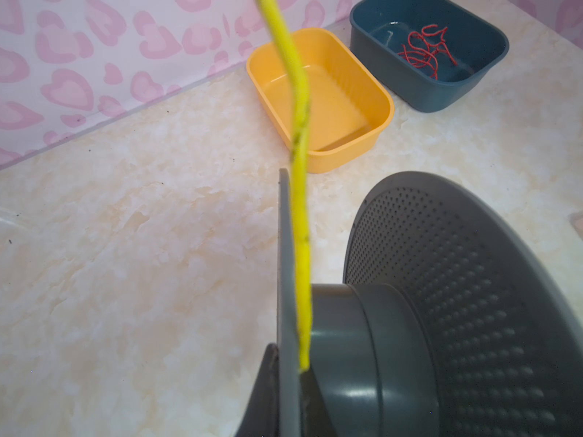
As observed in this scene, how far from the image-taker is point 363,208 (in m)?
0.16

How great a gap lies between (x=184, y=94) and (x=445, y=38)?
50.7 cm

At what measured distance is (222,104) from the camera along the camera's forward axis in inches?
18.27

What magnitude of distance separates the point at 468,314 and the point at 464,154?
0.40 m

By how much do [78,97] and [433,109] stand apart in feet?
2.07

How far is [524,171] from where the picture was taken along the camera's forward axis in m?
0.38

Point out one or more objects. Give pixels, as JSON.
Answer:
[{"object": "wire", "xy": [301, 234]}]

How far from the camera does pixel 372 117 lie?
0.41 metres

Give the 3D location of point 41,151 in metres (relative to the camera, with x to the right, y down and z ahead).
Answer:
(-0.484, -0.122, 0.457)

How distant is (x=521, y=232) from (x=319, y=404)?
41.8 centimetres

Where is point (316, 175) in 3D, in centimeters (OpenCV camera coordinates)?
(3.9, -6.5, 39.6)

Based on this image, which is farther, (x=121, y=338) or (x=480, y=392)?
(x=121, y=338)

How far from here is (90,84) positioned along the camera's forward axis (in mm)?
431

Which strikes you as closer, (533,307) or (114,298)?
(533,307)

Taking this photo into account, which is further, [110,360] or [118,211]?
[118,211]

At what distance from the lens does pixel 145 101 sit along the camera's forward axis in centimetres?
49.6

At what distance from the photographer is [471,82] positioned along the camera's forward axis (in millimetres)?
383

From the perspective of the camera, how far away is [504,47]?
1.277 ft
